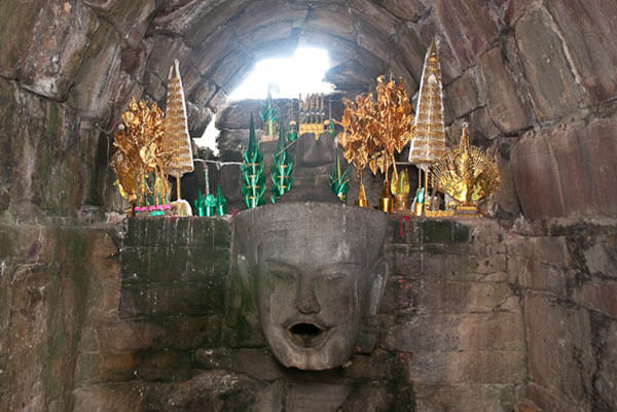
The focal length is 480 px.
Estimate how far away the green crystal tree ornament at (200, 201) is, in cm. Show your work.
Edges: (198, 189), (201, 216)
True span ~ 21.6 cm
Span in pixels = sqrt((201 - 198)**2 + (216 - 189)**2) = 27 px
Distance = focal length * true span / span in pixels = 480 * 21.6 / 27 = 384.0 cm
